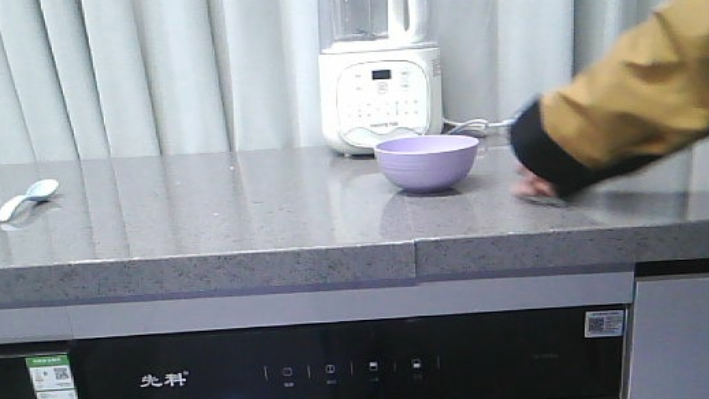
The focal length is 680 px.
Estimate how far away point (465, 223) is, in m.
0.73
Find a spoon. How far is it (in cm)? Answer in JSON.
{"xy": [33, 194], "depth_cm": 94.5}
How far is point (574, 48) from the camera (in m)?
1.24
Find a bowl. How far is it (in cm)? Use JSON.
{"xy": [428, 160], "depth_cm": 81.6}
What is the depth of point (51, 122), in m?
1.28
